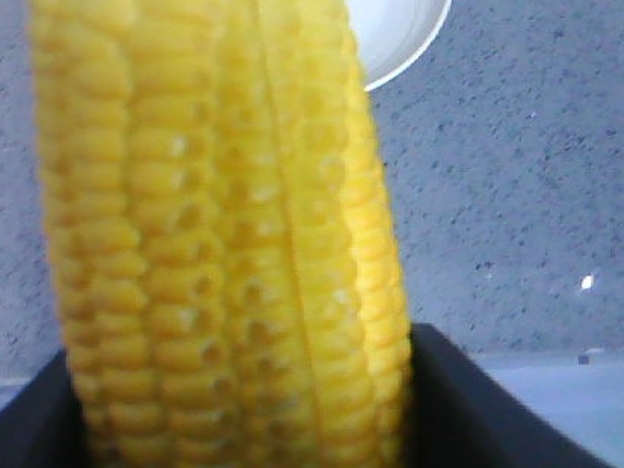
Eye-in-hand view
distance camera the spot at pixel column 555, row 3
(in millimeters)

about 468mm

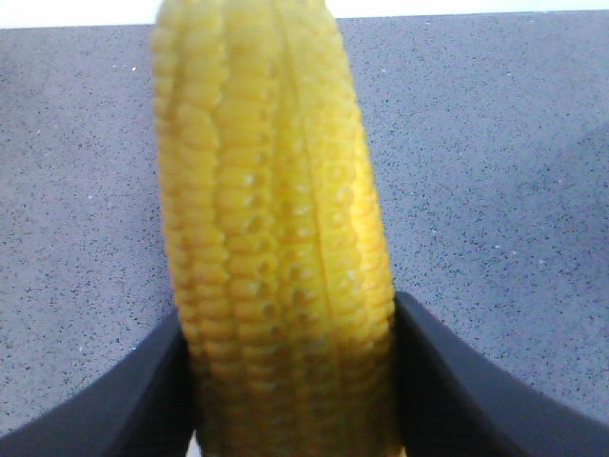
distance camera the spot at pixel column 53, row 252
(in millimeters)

about 381mm

